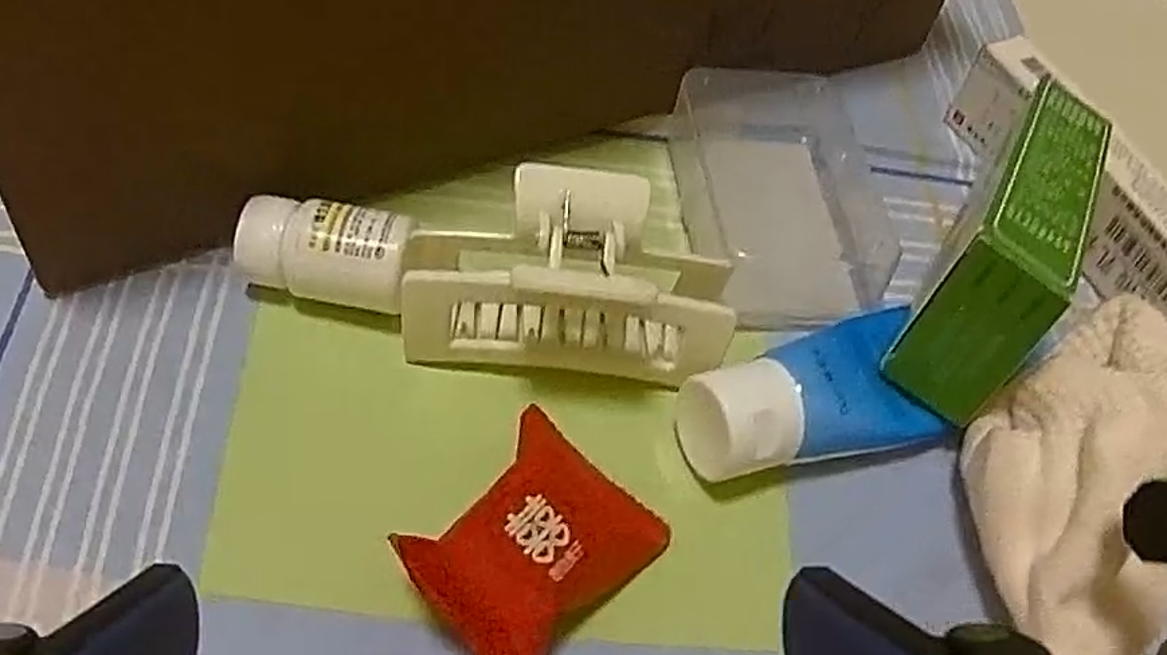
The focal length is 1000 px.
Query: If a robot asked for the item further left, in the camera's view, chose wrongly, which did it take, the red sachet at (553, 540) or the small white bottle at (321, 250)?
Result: the red sachet
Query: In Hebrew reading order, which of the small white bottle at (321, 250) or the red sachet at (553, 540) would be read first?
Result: the red sachet
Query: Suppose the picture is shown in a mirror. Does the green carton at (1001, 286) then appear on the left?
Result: yes
